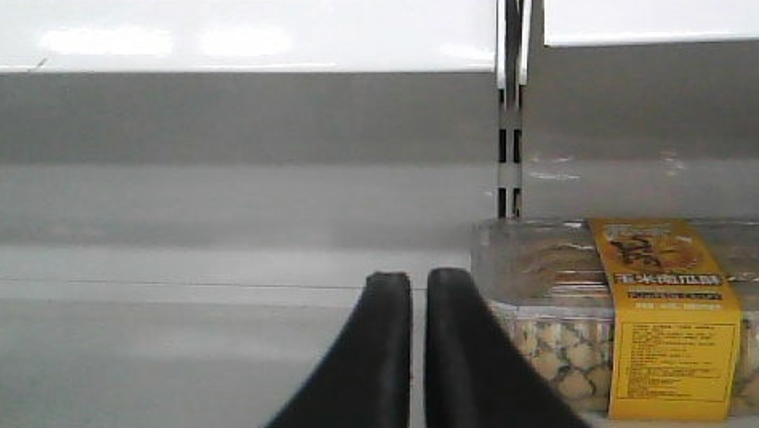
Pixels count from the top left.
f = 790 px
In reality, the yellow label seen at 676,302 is 7.0 cm wide.
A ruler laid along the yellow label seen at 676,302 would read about 14.5 cm.
